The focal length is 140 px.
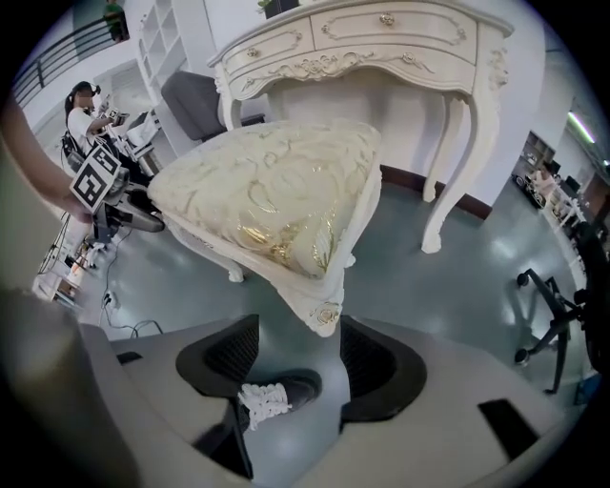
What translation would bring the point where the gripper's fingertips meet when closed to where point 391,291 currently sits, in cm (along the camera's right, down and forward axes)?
(29.9, 9.4, 32.0)

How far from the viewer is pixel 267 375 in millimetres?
330

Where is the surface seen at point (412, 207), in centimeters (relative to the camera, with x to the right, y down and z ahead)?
(55.7, -20.1, 62.3)

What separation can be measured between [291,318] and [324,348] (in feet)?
0.428

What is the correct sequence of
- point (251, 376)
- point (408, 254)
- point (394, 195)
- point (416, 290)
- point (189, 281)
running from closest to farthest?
point (251, 376)
point (416, 290)
point (408, 254)
point (189, 281)
point (394, 195)

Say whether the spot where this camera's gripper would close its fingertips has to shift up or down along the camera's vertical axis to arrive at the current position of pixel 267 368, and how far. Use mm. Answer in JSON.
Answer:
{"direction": "down", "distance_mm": 298}

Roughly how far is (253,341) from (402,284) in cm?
51.2

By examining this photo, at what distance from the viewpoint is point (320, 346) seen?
0.360 meters

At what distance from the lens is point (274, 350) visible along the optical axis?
1.213 feet

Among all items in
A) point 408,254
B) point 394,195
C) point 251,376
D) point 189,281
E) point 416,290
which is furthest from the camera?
point 394,195

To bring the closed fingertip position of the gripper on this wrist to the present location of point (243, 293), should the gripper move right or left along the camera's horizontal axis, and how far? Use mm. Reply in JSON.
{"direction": "left", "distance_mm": 204}

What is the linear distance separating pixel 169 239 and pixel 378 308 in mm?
1196

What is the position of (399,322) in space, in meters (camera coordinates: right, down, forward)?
(0.296, 0.231, 0.365)

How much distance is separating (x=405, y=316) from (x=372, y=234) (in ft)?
1.094

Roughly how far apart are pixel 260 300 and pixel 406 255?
55.8 centimetres

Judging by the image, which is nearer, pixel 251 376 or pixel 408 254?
pixel 251 376

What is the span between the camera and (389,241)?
53.6 cm

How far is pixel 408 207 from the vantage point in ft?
2.054

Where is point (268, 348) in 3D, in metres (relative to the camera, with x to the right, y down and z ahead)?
(-0.102, 0.302, 0.374)

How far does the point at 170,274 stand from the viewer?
1.927 feet

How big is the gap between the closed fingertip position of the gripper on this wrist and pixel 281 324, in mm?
360

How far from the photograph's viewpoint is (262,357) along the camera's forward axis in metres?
0.360

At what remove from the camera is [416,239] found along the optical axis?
517 mm

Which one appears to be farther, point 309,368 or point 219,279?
point 219,279

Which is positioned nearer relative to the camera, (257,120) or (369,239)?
(369,239)

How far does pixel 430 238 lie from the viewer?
43.8cm

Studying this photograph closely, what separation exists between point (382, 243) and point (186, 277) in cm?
87.3
